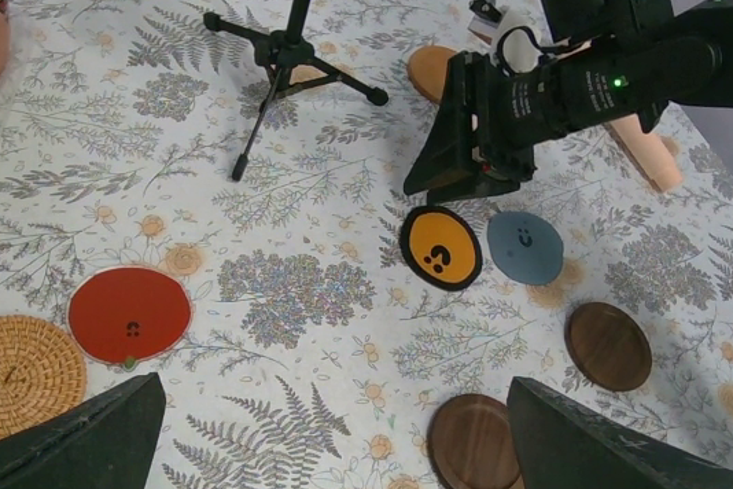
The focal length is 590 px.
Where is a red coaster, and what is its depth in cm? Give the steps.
Position in the image: (131, 302)
Edges: (76, 338), (181, 288)
Size in pixels = √((181 − 76)² + (338 − 288)²) = 116 px
Physical size ≈ 8.4 cm
Depth = focal length × physical size / size in pixels = 590 × 8.4 / 116 = 42.7 cm
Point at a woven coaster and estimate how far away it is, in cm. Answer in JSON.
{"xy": [6, 381], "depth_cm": 39.0}
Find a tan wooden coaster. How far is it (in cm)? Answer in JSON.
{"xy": [430, 58], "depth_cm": 66.4}
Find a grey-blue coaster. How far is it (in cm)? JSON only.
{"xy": [526, 246], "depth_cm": 58.0}
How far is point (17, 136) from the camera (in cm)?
47.6
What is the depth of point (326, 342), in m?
0.474
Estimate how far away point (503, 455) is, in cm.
46.8
